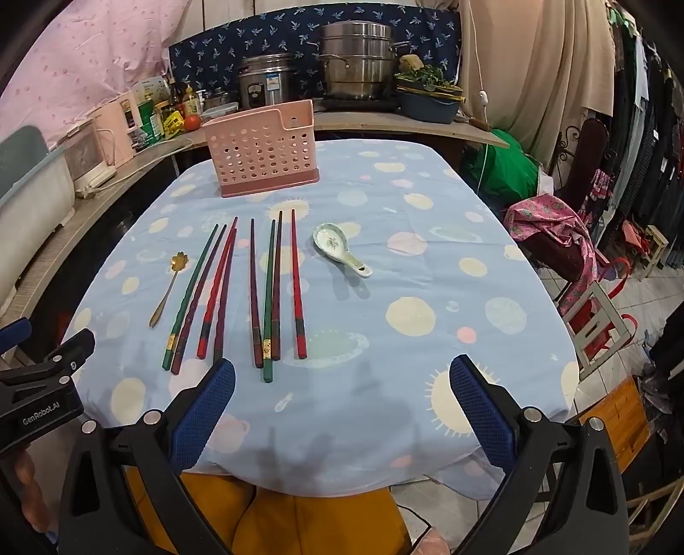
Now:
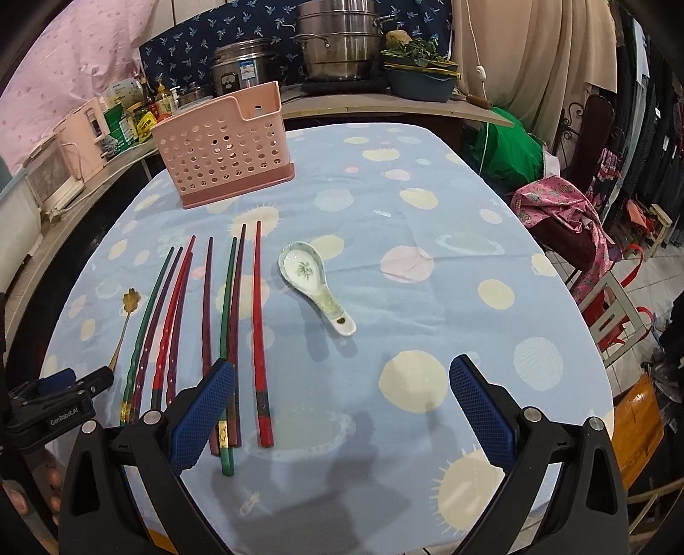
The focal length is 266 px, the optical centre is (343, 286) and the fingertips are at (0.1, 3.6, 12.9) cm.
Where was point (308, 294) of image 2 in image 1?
[335, 258]
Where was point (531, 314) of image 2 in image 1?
[500, 282]
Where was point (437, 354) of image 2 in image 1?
[427, 301]
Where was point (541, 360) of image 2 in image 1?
[507, 312]
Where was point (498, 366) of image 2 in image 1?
[473, 313]
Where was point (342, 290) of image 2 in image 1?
[359, 257]
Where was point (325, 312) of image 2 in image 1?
[350, 265]
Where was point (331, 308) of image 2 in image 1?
[353, 263]
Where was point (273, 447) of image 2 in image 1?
[306, 358]
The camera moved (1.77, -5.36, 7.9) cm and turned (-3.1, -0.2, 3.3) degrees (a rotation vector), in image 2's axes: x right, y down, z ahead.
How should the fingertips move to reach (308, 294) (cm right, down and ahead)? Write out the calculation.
Same point in image 1: (335, 258)
Lens distortion: small
Corrected for the turn = (335, 258) rotated by (3.1, 0.2, -3.3) degrees = (334, 244)
Disparity in y = 244 - 294 = -50 px
Pixels from centre = 244 - 286 = -42 px
Depth = (focal length * move down - pixels from centre * move ahead) / disparity = (266 * (-5.36) - (-42) * 7.9) / (-50) = (-1425.76 - (-331.8)) / (-50) = -1093.96 / (-50) = 21.9 cm
Right of the camera = (x - centre x) * depth / focal length = (308 - 343) * 21.9 / 266 = -2.9 cm
Down from the camera = (y - centre y) * depth / focal length = (294 - 286) * 21.9 / 266 = 0.7 cm
Offset = (right, down, depth) - fingertips = (-2.9, 0.7, 21.9) - (0.1, 3.6, 12.9) = (-3.0, -2.9, 9.0) cm
Between the fingers? no
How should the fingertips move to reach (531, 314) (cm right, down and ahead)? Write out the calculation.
Same point in image 1: (500, 282)
Lens distortion: too large to triangulate
Estimated depth ≈ 19.0 cm
Right of the camera ≈ 16.5 cm
Down from the camera ≈ 2.4 cm
Offset = (right, down, depth) - fingertips = (16.5, 2.4, 19.0) - (0.1, 3.6, 12.9) = (16.4, -1.2, 6.1) cm
Between the fingers? no
